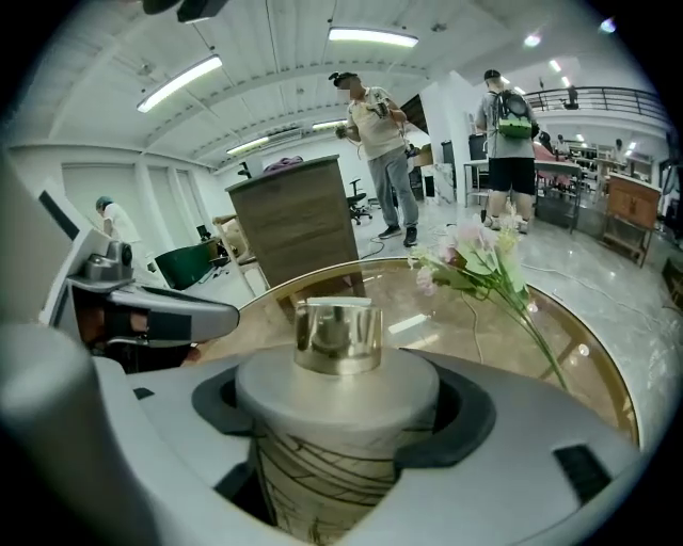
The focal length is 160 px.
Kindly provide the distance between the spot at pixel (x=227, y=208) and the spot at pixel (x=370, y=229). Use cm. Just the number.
483
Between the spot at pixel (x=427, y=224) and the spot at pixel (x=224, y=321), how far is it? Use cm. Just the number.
219
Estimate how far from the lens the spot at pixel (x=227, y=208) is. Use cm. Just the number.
442
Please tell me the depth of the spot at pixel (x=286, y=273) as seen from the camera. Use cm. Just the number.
74
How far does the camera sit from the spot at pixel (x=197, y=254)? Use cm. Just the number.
233
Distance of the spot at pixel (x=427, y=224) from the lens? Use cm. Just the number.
184
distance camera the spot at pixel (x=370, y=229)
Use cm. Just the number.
218
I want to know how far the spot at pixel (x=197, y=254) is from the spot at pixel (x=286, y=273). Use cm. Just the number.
280
